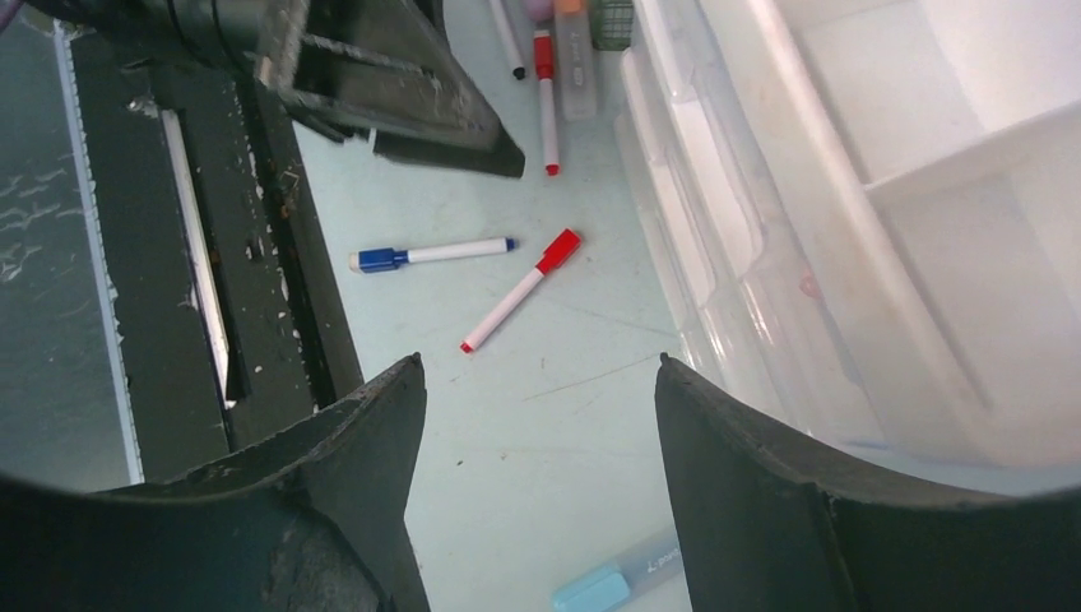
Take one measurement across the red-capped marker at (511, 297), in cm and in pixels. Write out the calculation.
Real size ≈ 10.5 cm
Endpoints: (461, 349), (575, 234)
Size in the image = √((575 - 461)² + (349 - 234)²) = 162 px
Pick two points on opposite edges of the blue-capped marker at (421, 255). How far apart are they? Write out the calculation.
Real size ≈ 11.3 cm
Endpoints: (349, 263), (516, 245)
Size in the image = √((516 - 349)² + (263 - 245)²) = 168 px
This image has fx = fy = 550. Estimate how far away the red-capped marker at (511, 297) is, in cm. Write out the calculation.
Depth = focal length × real size / size in the image = 550 × 10.5 / 162 = 35.6 cm
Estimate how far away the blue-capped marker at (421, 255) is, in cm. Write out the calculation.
Depth = focal length × real size / size in the image = 550 × 11.3 / 168 = 37.0 cm
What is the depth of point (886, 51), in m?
0.16
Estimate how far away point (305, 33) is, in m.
0.20
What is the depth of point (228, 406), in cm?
35.7
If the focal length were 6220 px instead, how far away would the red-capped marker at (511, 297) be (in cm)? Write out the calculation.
Depth = focal length × real size / size in the image = 6220 × 10.5 / 162 = 403.1 cm
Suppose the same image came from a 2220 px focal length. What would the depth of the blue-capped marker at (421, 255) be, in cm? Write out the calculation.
Depth = focal length × real size / size in the image = 2220 × 11.3 / 168 = 149.3 cm
